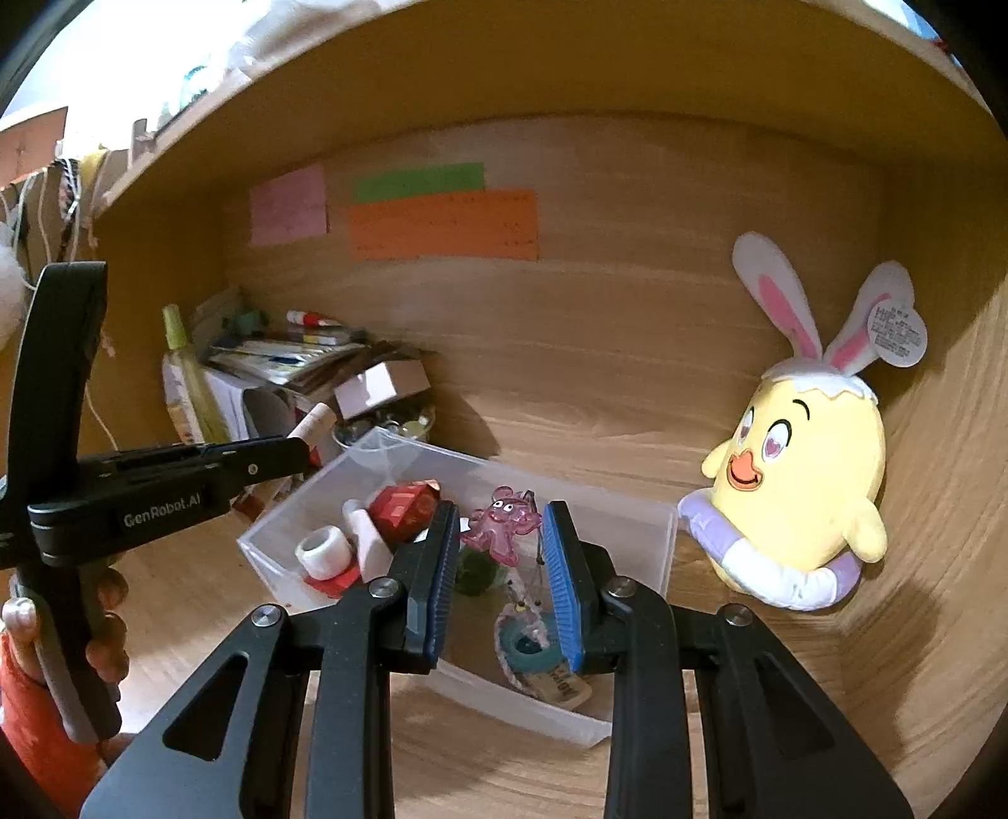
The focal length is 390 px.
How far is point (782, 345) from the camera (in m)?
0.269
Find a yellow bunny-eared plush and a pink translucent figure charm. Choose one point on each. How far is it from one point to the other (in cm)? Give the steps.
Yellow bunny-eared plush: pixel (796, 476), depth ~ 18.7 cm
Pink translucent figure charm: pixel (495, 524), depth ~ 12.8 cm
Gap in the image plane ~ 18.6 cm
Depth gap = 18.7 - 12.8 = 5.9 cm
Total distance = sqrt(gap in the image plane**2 + depth gap**2) = sqrt(18.6**2 + 5.9**2) = 19.5 cm
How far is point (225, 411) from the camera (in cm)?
33.0
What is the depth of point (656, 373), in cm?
33.0
